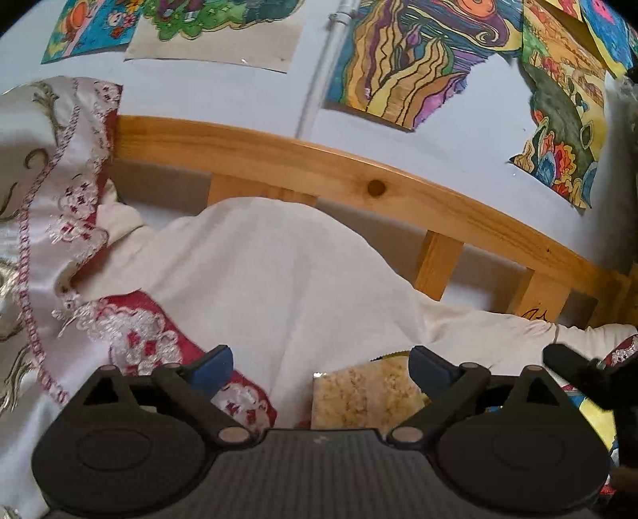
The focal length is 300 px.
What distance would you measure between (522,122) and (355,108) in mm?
274

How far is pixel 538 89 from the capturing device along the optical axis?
0.311 meters

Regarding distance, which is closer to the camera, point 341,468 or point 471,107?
point 341,468

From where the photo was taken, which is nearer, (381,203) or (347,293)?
(347,293)

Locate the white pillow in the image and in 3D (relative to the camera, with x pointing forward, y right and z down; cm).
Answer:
(271, 280), at (22.8, -3.9, 0.2)

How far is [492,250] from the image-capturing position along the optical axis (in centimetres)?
33.9

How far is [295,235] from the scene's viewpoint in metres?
0.254

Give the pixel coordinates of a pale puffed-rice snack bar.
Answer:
(362, 399)

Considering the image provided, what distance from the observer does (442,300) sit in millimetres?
382

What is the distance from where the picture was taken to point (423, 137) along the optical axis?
1.148 ft

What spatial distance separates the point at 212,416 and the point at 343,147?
13.90 inches

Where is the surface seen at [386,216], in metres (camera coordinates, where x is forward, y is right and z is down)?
(0.324, 0.074, -0.069)

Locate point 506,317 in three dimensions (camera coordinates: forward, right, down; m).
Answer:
(0.345, 0.252, 0.055)

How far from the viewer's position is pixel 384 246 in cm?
34.0

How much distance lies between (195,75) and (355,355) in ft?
1.276

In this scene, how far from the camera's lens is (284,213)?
25.9 cm

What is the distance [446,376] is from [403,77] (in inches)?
14.79

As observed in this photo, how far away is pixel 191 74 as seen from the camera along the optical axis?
0.297m

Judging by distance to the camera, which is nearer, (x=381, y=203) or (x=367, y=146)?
(x=381, y=203)
